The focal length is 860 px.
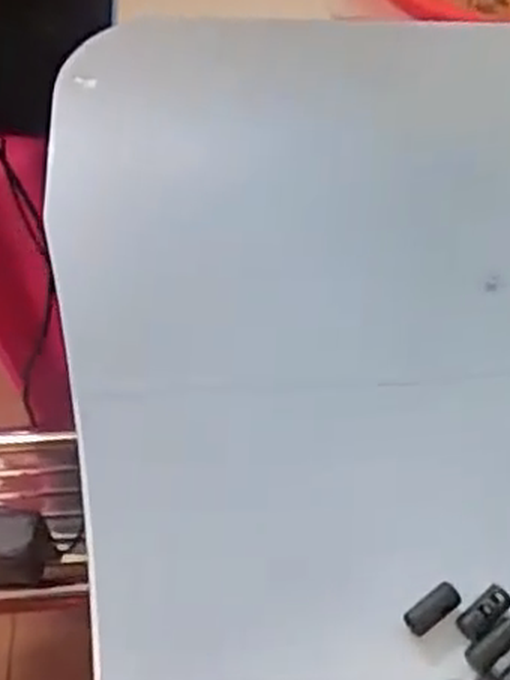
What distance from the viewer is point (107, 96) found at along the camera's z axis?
40.2 cm

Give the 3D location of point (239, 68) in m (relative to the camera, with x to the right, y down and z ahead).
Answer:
(-0.006, -0.120, 0.403)

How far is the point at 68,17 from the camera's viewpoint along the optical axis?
669mm

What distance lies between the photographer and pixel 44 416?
0.92 metres

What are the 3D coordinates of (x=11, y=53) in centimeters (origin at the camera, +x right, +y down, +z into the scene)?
(-18.4, -21.6, 71.0)

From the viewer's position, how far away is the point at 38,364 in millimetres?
877

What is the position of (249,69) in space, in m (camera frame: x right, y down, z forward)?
(-0.001, -0.117, 0.396)

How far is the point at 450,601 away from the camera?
26.1cm

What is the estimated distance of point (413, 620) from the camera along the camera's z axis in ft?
0.84

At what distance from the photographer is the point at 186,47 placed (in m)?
0.41

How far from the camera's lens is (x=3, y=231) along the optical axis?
2.516ft

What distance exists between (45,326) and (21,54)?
9.62 inches

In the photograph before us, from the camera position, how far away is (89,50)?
41.3 cm
